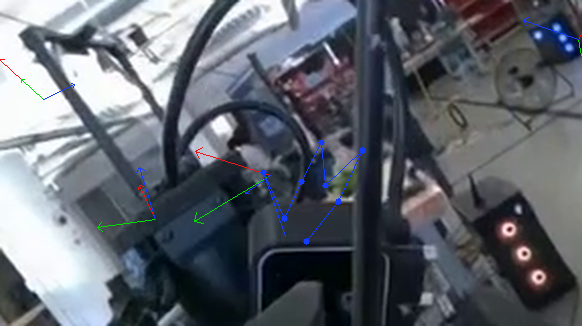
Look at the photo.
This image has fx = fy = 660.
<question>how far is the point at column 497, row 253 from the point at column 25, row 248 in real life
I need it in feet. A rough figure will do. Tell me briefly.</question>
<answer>Approximately 12 ft.</answer>
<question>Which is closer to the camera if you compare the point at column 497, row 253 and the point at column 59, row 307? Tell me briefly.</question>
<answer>The closer one is the point at column 497, row 253.</answer>
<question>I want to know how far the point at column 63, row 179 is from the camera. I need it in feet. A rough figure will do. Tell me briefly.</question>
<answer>Roughly 17 ft.</answer>
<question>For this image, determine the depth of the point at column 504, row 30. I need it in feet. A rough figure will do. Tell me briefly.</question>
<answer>I'd say 19 ft.</answer>
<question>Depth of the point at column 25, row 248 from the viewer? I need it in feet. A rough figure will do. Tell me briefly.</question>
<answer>Roughly 17 ft from the viewpoint.</answer>
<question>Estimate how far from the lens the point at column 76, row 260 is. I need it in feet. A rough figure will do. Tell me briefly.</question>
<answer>It's roughly 17 ft from the lens.</answer>
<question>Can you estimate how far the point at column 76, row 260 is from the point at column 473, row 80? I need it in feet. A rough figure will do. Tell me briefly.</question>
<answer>Estimated: 12 ft.</answer>
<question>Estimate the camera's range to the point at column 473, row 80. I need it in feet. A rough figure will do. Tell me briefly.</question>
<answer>Approximately 19 ft.</answer>
